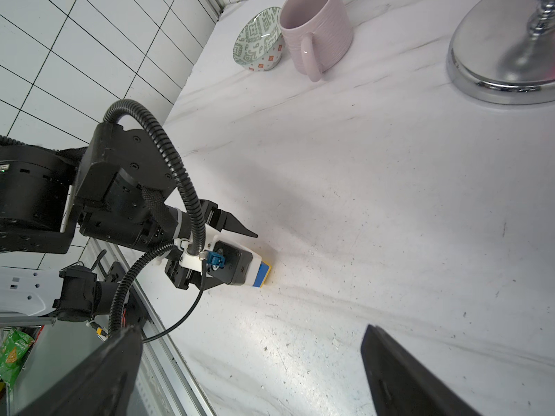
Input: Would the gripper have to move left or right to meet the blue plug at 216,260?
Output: left
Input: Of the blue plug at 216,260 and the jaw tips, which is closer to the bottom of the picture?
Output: the jaw tips
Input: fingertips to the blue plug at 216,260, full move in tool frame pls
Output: 3.4 cm to the left, then 5.1 cm down, then 11.2 cm forward
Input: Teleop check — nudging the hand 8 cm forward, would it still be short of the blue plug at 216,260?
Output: yes
